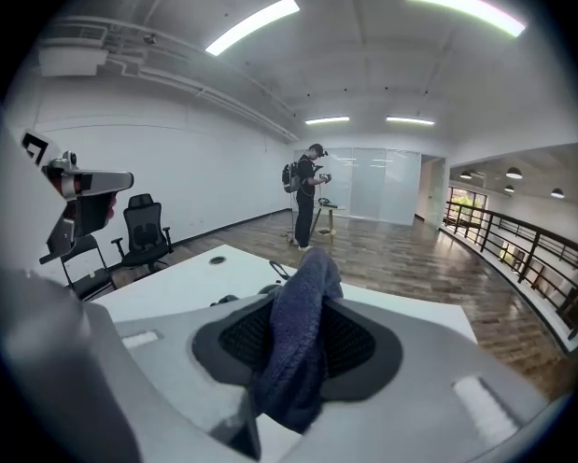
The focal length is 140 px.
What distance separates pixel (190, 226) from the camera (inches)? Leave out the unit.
95.8
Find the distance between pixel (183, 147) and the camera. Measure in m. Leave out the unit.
1.977
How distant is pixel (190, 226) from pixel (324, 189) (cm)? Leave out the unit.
388.6
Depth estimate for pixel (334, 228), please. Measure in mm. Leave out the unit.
3282
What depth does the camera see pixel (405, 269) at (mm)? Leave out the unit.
1539
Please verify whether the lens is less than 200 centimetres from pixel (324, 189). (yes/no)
no
